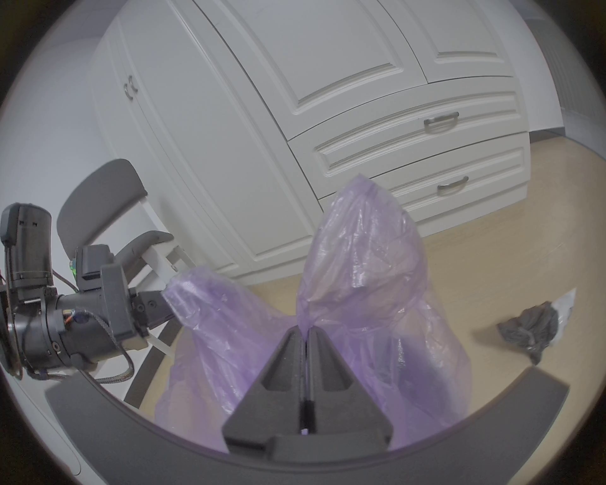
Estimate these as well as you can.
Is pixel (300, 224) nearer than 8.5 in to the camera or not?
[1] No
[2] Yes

1

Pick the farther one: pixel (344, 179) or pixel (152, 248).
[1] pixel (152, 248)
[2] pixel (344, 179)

2

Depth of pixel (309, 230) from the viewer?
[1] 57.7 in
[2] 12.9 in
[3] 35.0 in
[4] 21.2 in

4

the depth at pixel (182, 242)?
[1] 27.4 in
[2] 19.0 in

1

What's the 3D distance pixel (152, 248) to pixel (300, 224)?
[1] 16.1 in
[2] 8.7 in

1

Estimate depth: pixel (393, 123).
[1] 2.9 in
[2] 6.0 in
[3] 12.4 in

3

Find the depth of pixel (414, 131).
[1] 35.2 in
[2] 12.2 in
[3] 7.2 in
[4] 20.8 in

2

